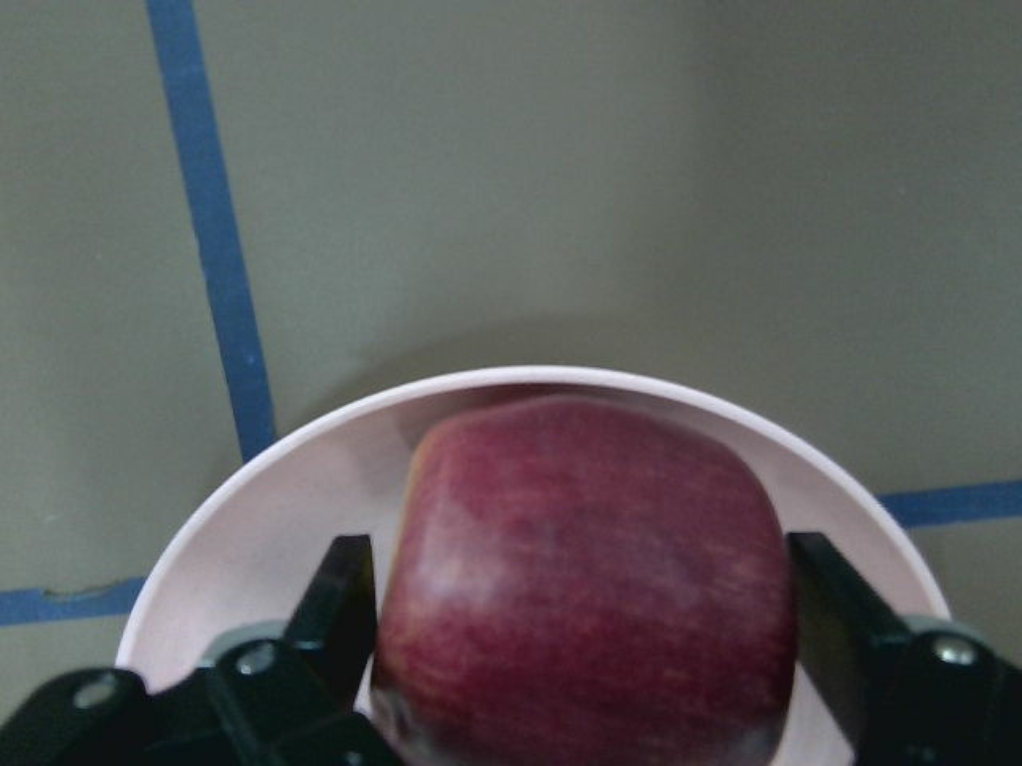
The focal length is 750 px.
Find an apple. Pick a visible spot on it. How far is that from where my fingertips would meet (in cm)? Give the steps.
Where the fingertips would meet: pixel (577, 561), depth ≈ 15.9 cm
Apple: pixel (586, 610), depth ≈ 10.7 cm
Forward = object depth − fingertip depth = 10.7 − 15.9 = -5.2 cm
Right of the fingertips ≈ -0.2 cm
Down from the fingertips ≈ -0.6 cm
Total distance = √(forward² + right² + down²) = √((-5.2)² + (-0.2)² + (-0.6)²) = 5.2 cm
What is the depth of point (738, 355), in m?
0.176
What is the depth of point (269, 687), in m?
0.096
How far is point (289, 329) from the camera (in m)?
0.174
